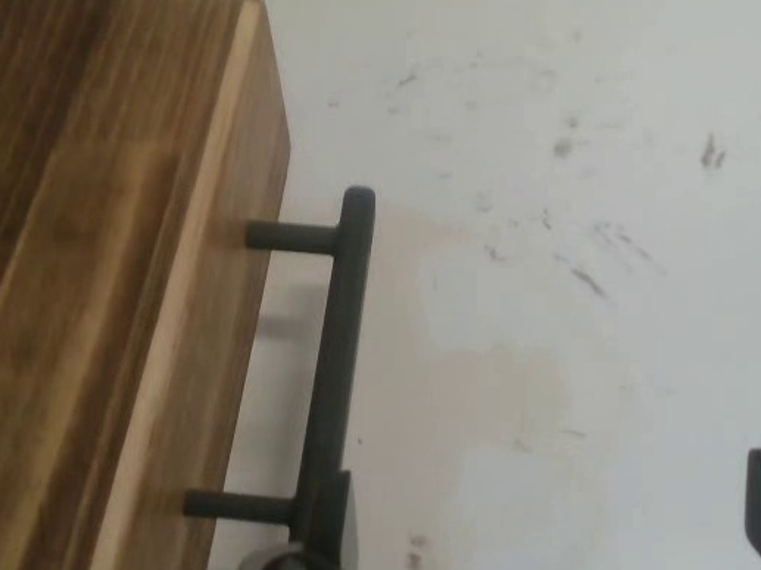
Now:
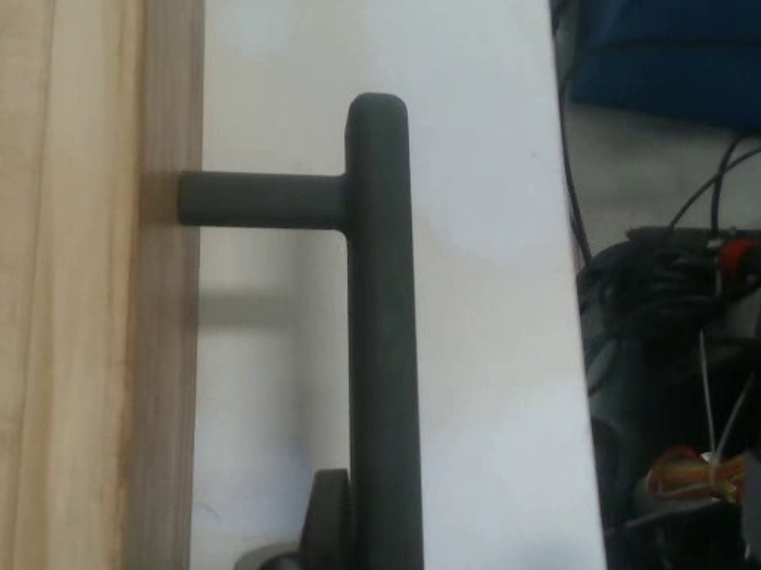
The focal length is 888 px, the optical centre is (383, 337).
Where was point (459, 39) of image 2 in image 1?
out of view
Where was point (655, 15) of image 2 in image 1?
out of view
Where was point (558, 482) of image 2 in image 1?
out of view
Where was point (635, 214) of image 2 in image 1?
out of view
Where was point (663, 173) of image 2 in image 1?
out of view
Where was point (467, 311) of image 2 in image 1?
out of view
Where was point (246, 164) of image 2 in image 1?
out of view
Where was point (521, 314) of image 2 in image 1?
out of view
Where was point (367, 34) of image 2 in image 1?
out of view
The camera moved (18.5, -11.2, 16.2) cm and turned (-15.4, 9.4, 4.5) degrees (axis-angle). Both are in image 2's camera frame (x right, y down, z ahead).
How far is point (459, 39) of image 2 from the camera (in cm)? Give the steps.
Same point in image 1: out of view, so can't triangulate
Depth: about 31.3 cm
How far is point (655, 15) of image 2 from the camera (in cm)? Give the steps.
Same point in image 1: out of view, so can't triangulate
Depth: about 85.4 cm
